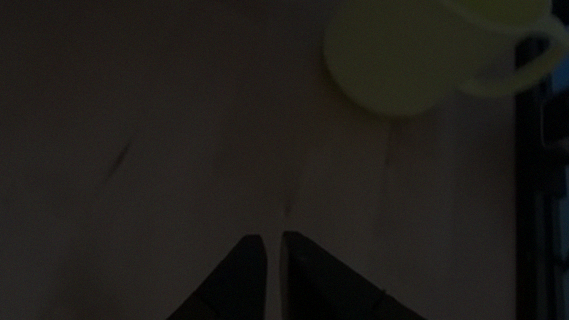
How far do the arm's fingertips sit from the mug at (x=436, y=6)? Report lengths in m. 0.172 metres
